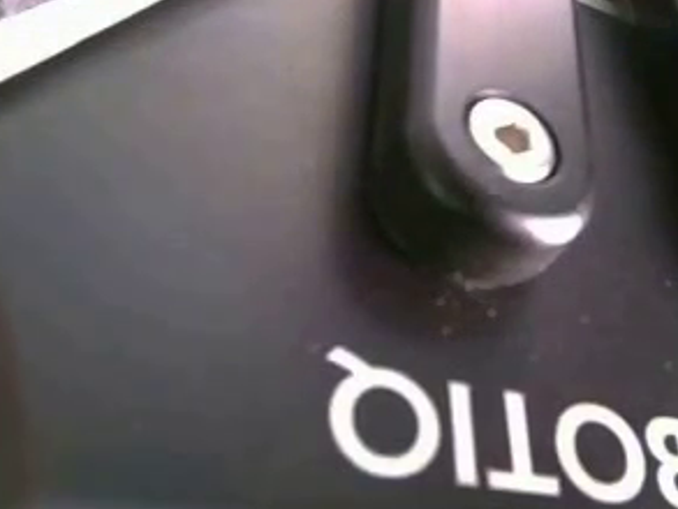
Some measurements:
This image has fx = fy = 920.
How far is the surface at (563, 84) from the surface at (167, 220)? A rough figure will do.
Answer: roughly 36 millimeters
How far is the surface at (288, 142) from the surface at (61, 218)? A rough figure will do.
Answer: roughly 18 millimeters
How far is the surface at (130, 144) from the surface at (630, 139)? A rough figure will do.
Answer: roughly 47 millimeters
